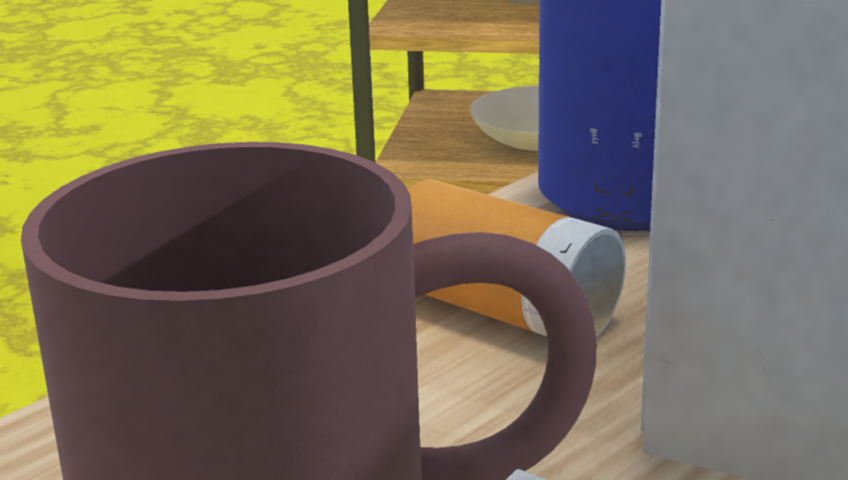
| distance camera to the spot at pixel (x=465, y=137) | 148.0 centimeters |
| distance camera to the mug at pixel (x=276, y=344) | 21.7 centimeters |
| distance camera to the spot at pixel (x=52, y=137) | 244.5 centimeters |
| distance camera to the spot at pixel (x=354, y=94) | 133.7 centimeters |
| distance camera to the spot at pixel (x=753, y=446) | 29.7 centimeters |
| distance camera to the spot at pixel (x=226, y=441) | 22.2 centimeters |
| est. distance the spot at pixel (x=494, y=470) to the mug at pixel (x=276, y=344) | 7.2 centimeters |
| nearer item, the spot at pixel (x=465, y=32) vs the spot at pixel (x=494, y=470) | the spot at pixel (x=494, y=470) |
